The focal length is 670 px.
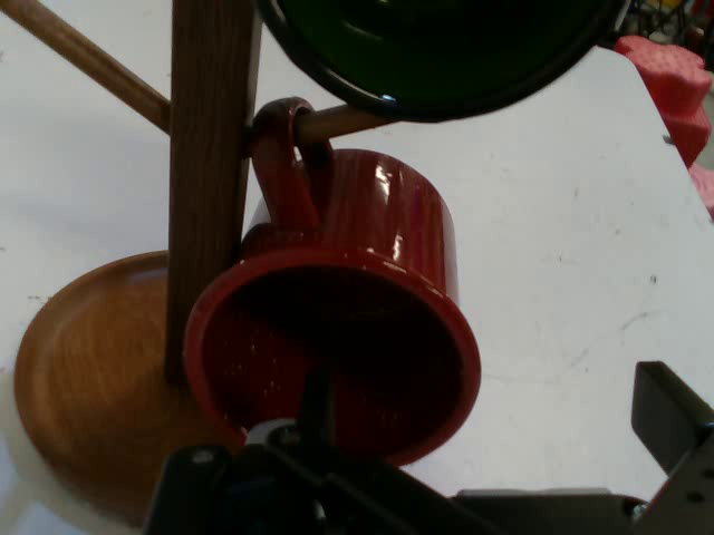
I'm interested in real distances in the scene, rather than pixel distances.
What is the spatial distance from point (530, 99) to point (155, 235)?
1.268ft

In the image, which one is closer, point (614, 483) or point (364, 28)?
point (364, 28)

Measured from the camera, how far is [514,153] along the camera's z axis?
544 mm

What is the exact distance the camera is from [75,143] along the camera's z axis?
1.453ft

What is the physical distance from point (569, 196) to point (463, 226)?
107mm

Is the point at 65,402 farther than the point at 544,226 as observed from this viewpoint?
No

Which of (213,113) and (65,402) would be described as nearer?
(213,113)

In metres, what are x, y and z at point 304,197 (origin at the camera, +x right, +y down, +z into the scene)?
(-0.017, -0.021, 0.209)

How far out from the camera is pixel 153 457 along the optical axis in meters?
0.265

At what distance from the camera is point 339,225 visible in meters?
0.212

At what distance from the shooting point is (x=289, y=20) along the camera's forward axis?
0.153 m

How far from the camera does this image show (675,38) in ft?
7.489

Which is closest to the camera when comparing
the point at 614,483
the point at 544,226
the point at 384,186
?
the point at 384,186

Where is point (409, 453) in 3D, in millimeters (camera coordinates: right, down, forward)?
(18, 66, 238)

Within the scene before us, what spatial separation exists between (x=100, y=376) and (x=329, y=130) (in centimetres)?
15.4

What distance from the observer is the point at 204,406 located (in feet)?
0.782

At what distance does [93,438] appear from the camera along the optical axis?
10.46 inches

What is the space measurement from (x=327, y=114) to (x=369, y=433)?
12.1 cm

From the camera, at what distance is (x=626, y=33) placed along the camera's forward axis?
2006 millimetres

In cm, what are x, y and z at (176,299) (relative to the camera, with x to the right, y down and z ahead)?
(-6.7, 1.2, 25.2)

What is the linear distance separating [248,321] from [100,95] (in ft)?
0.969

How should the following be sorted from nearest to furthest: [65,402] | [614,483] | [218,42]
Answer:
[218,42] < [65,402] < [614,483]

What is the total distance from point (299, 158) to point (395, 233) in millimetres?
39
